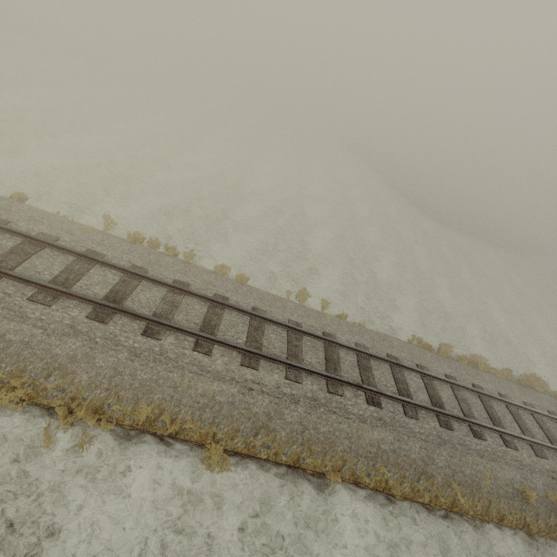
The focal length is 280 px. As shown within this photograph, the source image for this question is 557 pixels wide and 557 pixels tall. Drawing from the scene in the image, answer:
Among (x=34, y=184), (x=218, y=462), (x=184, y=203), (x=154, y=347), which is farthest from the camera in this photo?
(x=184, y=203)

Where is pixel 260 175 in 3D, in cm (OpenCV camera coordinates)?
(-155, -895, 2416)

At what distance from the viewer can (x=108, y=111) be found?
2173 cm

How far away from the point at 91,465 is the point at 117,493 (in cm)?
82

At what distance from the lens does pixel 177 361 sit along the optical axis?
7.45 m

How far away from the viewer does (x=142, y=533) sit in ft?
18.1

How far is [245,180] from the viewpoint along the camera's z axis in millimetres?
21859

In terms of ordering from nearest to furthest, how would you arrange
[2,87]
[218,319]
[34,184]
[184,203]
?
1. [218,319]
2. [34,184]
3. [184,203]
4. [2,87]

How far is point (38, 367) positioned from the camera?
20.4 feet

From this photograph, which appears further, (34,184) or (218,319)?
(34,184)

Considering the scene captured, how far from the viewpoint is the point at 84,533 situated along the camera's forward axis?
521cm

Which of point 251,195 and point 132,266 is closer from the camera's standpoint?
point 132,266

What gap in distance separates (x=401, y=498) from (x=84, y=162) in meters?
20.0

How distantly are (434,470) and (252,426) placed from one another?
225 inches

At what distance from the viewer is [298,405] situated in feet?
26.3

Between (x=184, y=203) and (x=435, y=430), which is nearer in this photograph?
(x=435, y=430)

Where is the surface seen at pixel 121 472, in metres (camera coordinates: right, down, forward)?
(-3.42, 4.22, 6.07)

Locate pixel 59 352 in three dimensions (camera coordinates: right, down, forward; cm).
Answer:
(-515, 175, 655)

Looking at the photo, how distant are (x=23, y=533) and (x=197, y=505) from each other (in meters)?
3.03

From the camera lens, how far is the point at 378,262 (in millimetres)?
19750
